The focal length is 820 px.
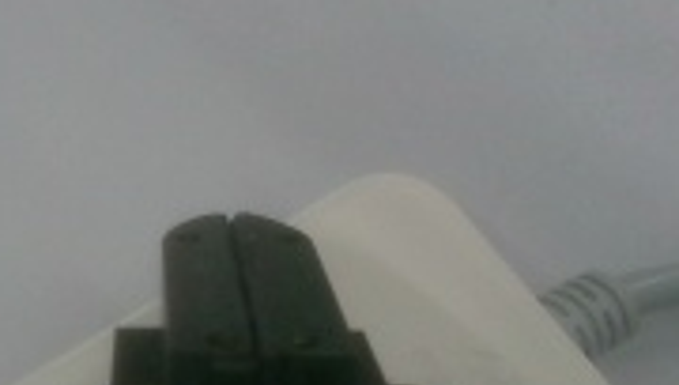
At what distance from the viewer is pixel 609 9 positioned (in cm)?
19.4

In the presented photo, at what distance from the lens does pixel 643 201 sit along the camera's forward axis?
0.572 ft

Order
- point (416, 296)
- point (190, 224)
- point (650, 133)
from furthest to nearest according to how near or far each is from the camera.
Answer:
point (650, 133) → point (416, 296) → point (190, 224)

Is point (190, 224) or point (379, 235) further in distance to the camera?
point (379, 235)

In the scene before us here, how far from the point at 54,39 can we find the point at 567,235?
10.9 cm

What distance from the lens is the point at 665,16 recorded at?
196mm

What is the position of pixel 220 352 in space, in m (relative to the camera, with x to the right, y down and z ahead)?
(-0.011, 0.015, 0.078)

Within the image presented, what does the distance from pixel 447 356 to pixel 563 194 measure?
6.2 cm

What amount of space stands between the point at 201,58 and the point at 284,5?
2.3cm

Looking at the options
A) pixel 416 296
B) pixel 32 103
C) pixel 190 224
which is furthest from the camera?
pixel 32 103

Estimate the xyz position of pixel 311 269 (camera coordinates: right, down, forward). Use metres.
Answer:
(-0.003, 0.009, 0.092)

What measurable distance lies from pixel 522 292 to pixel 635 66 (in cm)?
8.0

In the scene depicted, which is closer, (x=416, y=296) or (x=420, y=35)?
(x=416, y=296)

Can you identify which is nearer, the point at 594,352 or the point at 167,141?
the point at 594,352

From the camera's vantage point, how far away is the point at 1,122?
154 millimetres

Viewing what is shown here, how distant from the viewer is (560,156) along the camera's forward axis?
175mm

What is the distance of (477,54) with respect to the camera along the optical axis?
0.599 ft

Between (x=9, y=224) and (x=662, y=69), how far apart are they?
137mm

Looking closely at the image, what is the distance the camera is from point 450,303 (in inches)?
4.92

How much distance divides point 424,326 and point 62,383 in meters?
0.052

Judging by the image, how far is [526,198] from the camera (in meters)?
0.170

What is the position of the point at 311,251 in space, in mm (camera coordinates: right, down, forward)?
(-4, 8, 112)

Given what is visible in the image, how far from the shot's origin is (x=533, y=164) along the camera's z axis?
17.3cm
